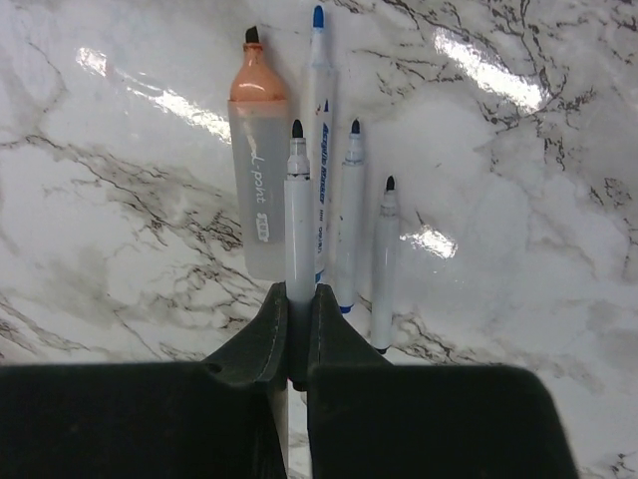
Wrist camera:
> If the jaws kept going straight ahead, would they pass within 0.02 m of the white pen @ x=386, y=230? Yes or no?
No
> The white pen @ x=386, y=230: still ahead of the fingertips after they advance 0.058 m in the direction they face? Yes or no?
No
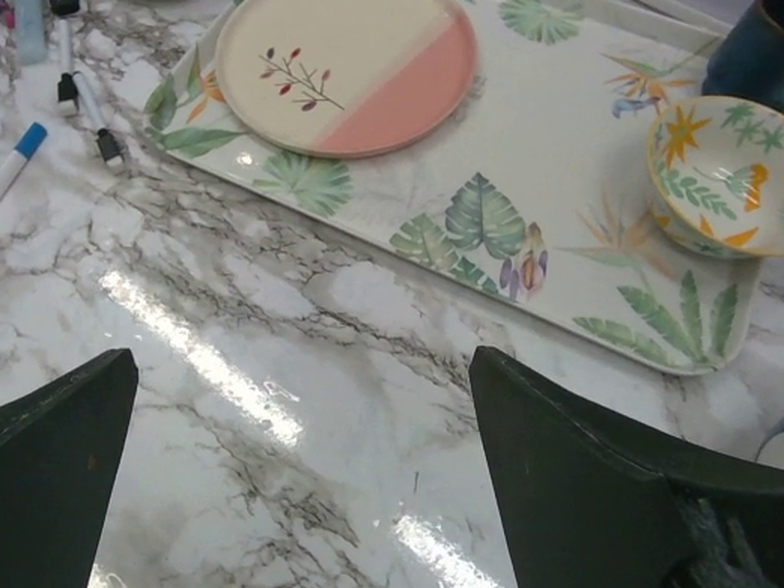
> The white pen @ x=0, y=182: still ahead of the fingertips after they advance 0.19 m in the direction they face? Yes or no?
Yes
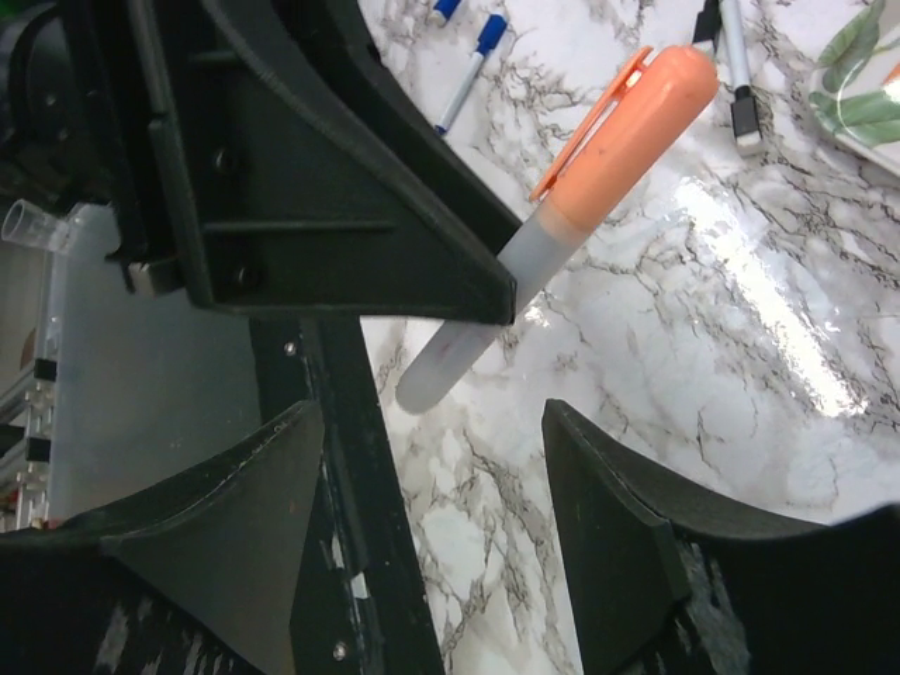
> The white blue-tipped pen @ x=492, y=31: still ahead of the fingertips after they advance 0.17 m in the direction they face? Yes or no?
Yes
